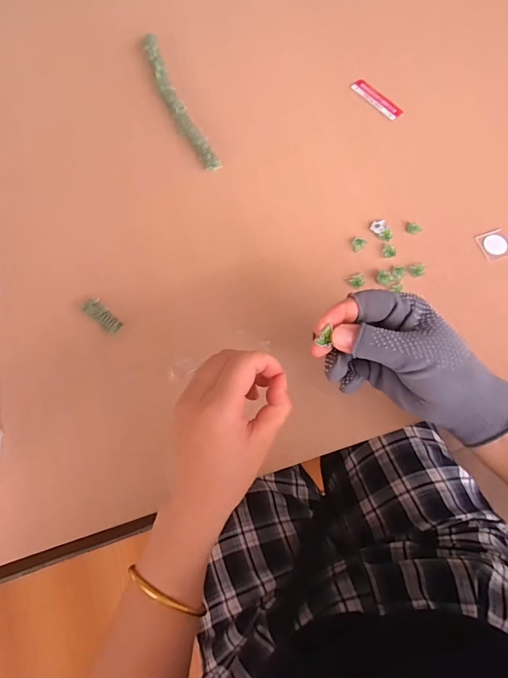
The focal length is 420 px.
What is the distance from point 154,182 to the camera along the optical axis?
47.5cm

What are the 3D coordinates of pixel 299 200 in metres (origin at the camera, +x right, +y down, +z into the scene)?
(0.050, -0.152, 0.456)

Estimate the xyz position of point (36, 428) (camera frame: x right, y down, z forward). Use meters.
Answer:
(-0.200, 0.082, 0.381)

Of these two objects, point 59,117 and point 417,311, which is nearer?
point 417,311

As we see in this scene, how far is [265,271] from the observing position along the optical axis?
17.28 inches

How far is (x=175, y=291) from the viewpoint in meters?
0.43

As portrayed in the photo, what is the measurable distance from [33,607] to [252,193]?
3.472 feet

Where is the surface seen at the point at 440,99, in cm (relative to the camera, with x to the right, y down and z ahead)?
(22.1, -28.4, 49.5)

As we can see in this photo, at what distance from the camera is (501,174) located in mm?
467

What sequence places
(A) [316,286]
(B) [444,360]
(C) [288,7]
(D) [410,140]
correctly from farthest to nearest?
(C) [288,7] > (D) [410,140] > (A) [316,286] > (B) [444,360]

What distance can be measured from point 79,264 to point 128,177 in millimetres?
121

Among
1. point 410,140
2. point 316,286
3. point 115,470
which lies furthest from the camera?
point 410,140

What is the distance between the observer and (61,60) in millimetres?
526

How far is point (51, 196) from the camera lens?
1.539 feet

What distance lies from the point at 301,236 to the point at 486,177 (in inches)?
8.64

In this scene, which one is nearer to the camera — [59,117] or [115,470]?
[115,470]

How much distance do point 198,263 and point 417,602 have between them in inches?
15.59

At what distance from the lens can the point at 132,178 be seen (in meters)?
0.48

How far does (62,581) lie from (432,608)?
89.9 cm

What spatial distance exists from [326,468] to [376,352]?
38.0 cm

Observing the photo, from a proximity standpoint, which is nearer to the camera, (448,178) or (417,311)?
(417,311)

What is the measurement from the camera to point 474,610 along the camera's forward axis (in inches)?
15.36

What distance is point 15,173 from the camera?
475 mm
